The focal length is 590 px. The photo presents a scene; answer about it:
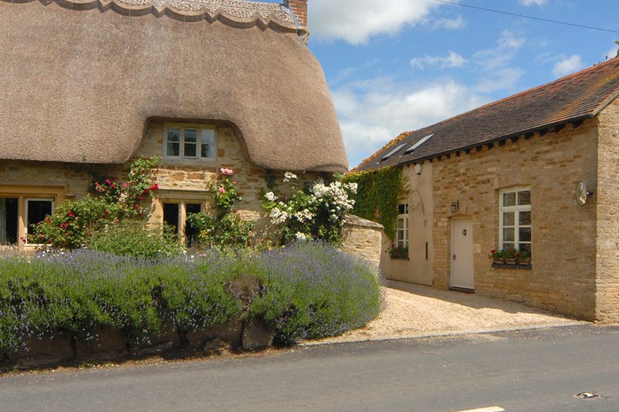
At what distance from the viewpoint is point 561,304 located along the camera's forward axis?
36.7 feet

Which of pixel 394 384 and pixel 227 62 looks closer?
pixel 394 384

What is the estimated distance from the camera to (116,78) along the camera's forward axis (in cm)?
1121

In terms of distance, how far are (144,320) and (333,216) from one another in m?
5.22

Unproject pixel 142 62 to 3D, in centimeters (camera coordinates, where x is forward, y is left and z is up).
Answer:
(1152, 328, 281)

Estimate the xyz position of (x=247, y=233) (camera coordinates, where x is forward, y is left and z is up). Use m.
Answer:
(11.71, 1.21, -0.54)

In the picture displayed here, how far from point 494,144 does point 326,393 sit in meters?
8.68

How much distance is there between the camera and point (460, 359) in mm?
7506

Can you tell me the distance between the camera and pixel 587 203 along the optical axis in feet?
34.8

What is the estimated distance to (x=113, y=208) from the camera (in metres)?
10.8

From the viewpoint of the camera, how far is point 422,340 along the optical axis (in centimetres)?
873

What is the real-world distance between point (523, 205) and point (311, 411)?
8.48 metres

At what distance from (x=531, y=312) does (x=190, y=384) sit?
24.1ft

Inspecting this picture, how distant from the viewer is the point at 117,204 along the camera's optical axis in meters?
10.9

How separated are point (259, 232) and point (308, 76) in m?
3.55

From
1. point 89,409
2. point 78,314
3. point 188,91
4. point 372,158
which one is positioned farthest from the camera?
point 372,158

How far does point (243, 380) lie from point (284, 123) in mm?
6137

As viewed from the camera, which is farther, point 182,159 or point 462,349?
point 182,159

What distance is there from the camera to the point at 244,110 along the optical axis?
446 inches

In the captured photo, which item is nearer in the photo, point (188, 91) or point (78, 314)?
point (78, 314)

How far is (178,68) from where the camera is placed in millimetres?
11499

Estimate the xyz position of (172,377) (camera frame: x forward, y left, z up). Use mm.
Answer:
(6597, 1493, -1868)

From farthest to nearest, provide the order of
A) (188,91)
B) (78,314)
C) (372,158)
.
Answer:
1. (372,158)
2. (188,91)
3. (78,314)
